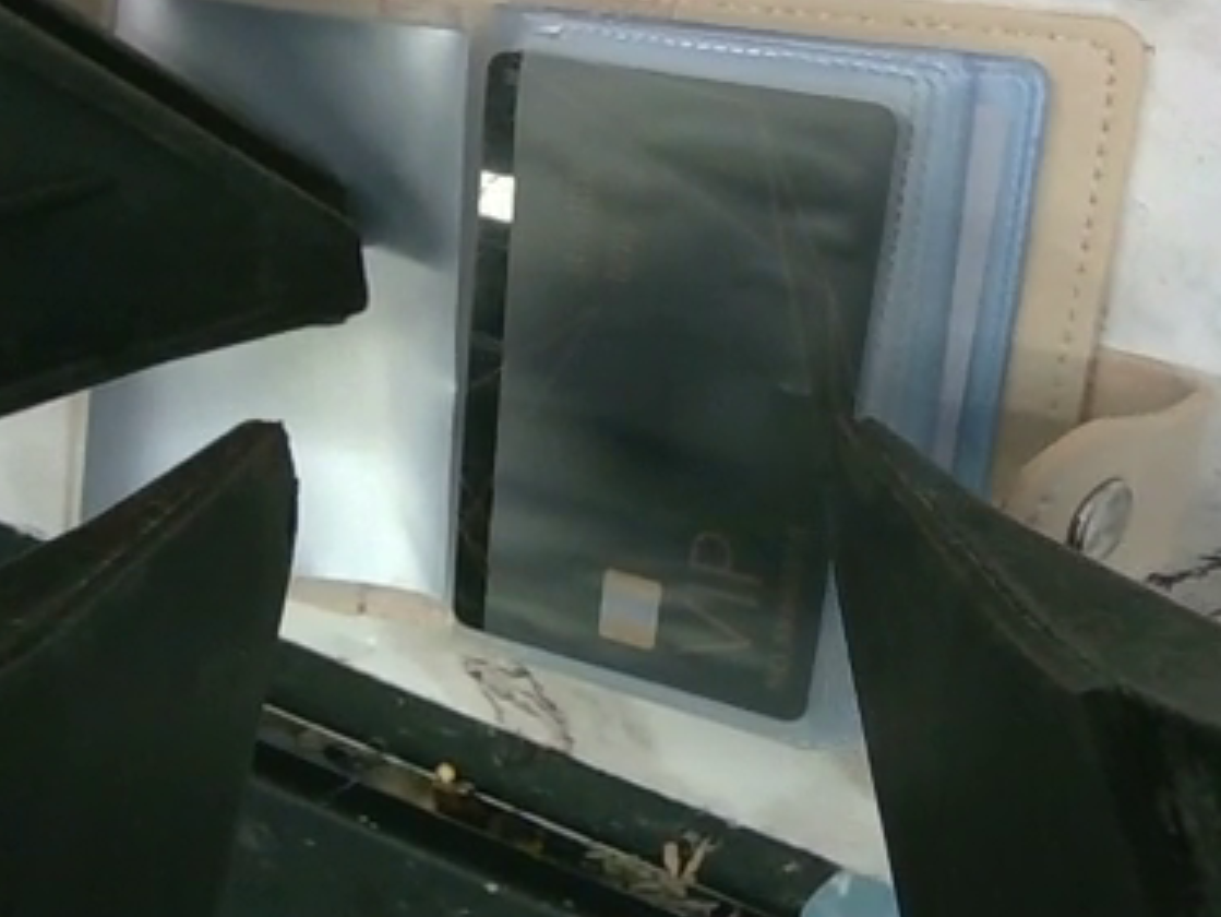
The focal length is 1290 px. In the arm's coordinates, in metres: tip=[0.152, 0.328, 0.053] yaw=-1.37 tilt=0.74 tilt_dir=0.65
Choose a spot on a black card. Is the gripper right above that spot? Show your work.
Black card: pixel (682, 230)
Going straight down, the gripper lands at: (636, 390)
Offset right in the image ≈ 0.007 m
Offset up in the image ≈ 0.022 m
Image right, in the arm's axes = (cos(yaw), sin(yaw)) = (cos(-1.37), sin(-1.37)) = (0.199, -0.980)
Image up, in the arm's axes = (-sin(yaw), cos(yaw)) = (0.980, 0.199)
Move = offset right × image right + offset up × image up = 0.007 × (0.199, -0.980) + 0.022 × (0.980, 0.199) = (0.023, -0.002) m
Target = tip + move = (0.152, 0.328) + (0.023, -0.002) = (0.175, 0.326) m
Length of the move = √(0.023² + (-0.002)²) = 0.023 m
Lined up (within 0.02 m)? 0.023 ≥ 0.02, so no
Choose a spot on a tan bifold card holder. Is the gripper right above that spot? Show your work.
Tan bifold card holder: pixel (1098, 443)
Going straight down, the gripper lands at: (636, 390)
Offset right in the image ≈ 0.059 m
Offset up in the image ≈ -0.002 m
Image right, in the arm's axes = (cos(yaw), sin(yaw)) = (cos(-1.37), sin(-1.37)) = (0.199, -0.980)
Image up, in the arm's axes = (-sin(yaw), cos(yaw)) = (0.980, 0.199)
Move = offset right × image right + offset up × image up = 0.059 × (0.199, -0.980) + (-0.002) × (0.980, 0.199) = (0.010, -0.058) m
Target = tip + move = (0.152, 0.328) + (0.010, -0.058) = (0.162, 0.270) m
Length of the move = √(0.010² + (-0.058)²) = 0.059 m
Lined up (within 0.02 m)? 0.059 ≥ 0.02, so no
